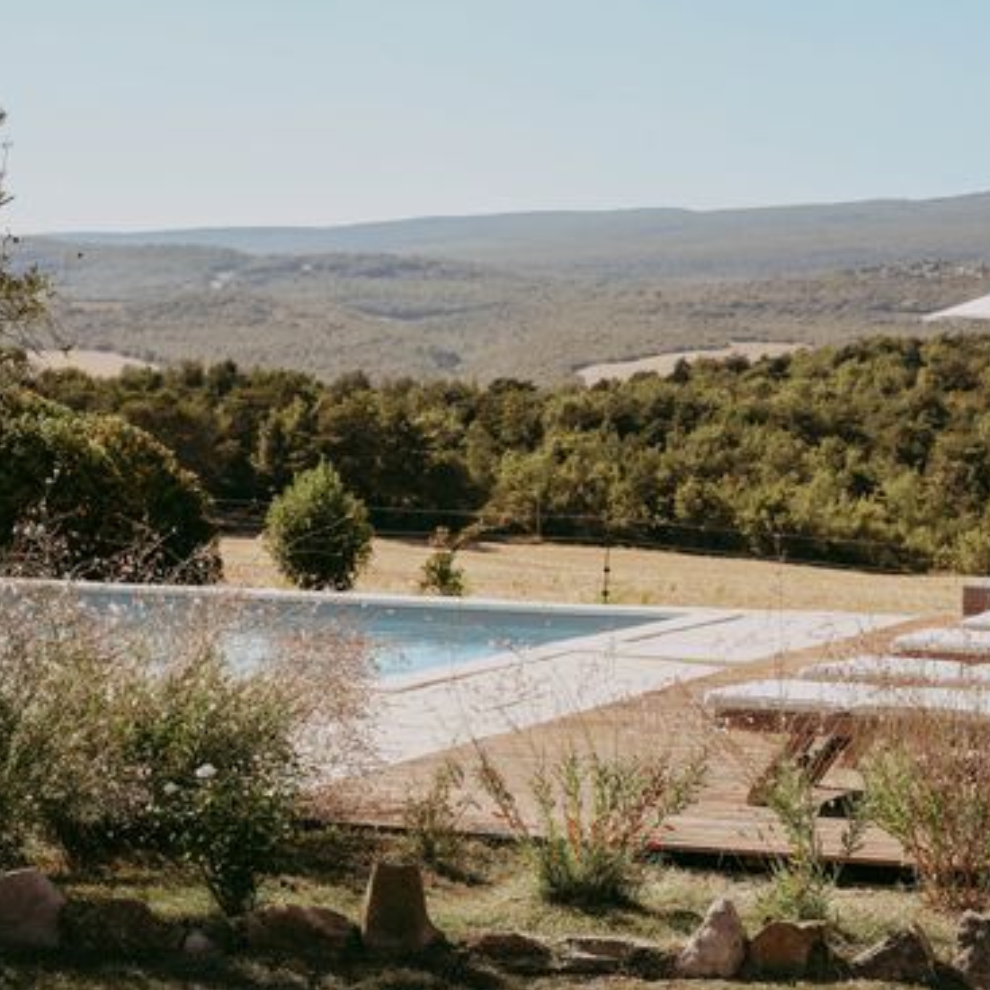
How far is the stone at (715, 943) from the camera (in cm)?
572.7
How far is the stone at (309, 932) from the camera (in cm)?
581.6
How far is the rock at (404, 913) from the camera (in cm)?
582.8
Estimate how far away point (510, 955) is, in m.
5.79
